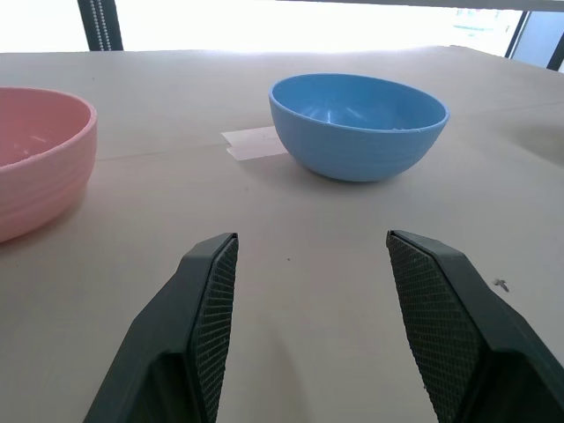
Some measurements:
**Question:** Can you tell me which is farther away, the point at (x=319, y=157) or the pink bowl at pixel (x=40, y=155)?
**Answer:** the point at (x=319, y=157)

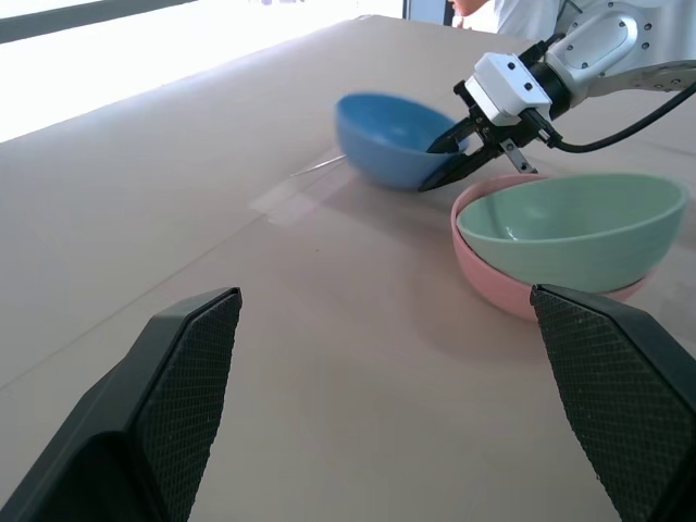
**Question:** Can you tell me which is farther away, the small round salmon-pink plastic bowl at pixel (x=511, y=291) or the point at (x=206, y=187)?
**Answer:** the point at (x=206, y=187)

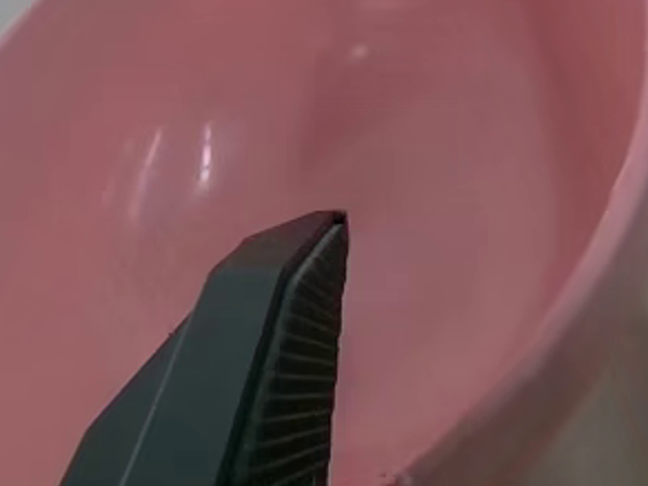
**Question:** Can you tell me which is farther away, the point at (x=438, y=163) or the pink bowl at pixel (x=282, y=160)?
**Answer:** the pink bowl at pixel (x=282, y=160)

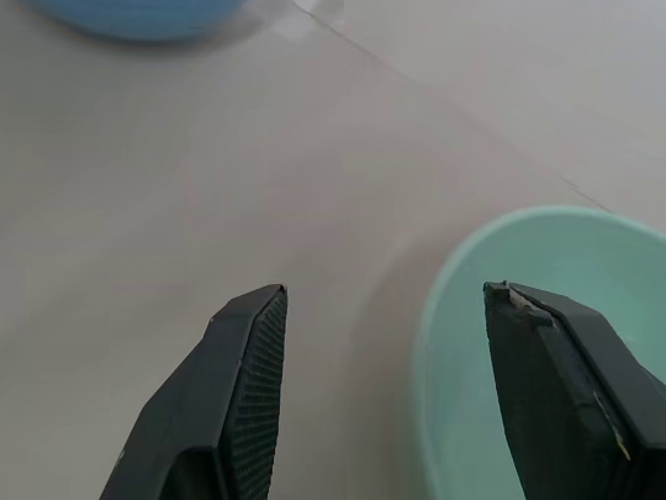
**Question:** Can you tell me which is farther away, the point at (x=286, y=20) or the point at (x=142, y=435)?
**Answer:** the point at (x=286, y=20)

